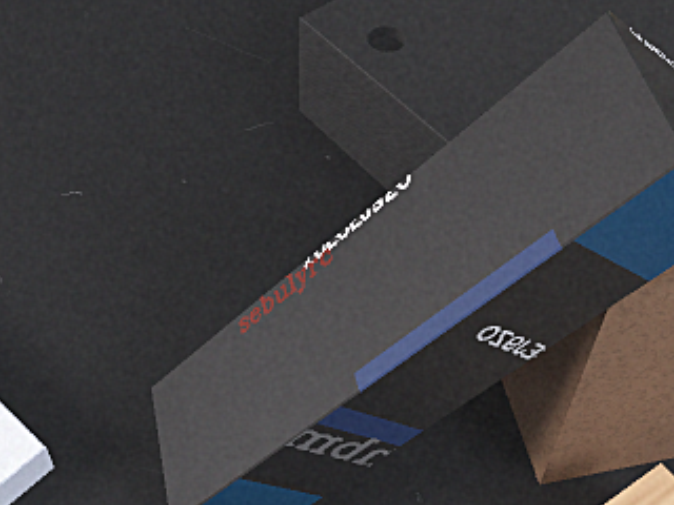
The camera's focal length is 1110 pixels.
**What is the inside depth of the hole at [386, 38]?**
around 0.5 cm

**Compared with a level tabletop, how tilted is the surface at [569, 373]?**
around 90°

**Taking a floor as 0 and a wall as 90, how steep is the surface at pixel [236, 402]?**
around 47°

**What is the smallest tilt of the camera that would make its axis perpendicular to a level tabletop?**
around 37°

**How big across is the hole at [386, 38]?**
around 1.4 cm

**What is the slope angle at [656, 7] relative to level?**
around 0°

